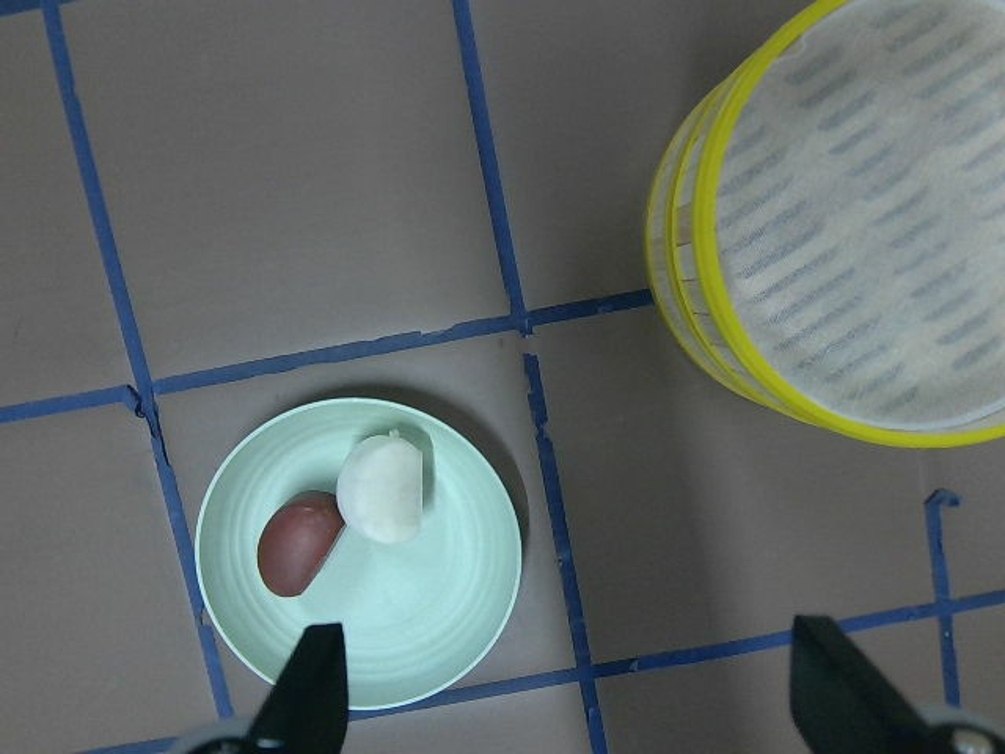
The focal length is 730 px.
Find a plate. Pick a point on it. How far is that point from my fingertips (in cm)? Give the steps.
Where the fingertips would meet: at (563, 641), depth ≈ 16.0 cm
Plate: at (420, 605), depth ≈ 47.7 cm
Forward = object depth − fingertip depth = 47.7 − 16.0 = 31.7 cm
Right of the fingertips ≈ -6.9 cm
Down from the fingertips ≈ 9.0 cm
Total distance = √(forward² + right² + down²) = √(31.7² + (-6.9)² + 9.0²) = 33.7 cm
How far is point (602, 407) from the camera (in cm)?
46.5
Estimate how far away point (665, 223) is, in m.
0.385
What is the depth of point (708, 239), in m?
0.320
